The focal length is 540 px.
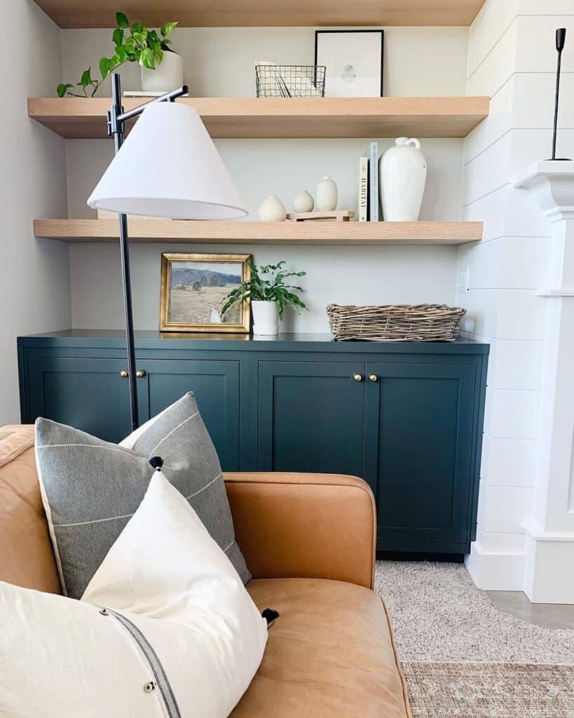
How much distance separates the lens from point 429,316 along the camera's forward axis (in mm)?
2090

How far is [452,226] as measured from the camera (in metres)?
2.14

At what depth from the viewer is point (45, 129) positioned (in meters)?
2.31

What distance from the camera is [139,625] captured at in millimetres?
711

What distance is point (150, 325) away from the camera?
2.61m

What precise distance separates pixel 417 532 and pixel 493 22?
2.01 meters

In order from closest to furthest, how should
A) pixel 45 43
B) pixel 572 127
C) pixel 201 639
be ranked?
pixel 201 639, pixel 572 127, pixel 45 43

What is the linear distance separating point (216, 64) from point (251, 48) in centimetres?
17

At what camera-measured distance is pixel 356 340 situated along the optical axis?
84.5 inches

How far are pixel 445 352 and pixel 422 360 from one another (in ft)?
0.30

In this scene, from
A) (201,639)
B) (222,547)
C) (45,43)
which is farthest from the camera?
(45,43)

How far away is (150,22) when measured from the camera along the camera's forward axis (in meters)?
2.33

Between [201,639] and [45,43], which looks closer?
[201,639]

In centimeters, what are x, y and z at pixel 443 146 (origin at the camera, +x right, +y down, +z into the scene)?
(71, -97, 246)

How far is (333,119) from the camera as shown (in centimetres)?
217

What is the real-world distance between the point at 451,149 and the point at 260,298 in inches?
44.0

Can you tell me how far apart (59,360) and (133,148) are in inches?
53.8

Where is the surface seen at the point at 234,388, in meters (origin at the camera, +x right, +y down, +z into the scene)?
(-0.21, 0.12, 2.16)

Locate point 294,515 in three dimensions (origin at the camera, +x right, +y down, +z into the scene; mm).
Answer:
(17, 373, 1291)

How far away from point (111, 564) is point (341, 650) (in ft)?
1.49

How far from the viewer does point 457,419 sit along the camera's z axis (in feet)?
7.03

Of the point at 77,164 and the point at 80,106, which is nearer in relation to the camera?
the point at 80,106

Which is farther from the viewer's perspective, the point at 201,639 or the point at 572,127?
the point at 572,127
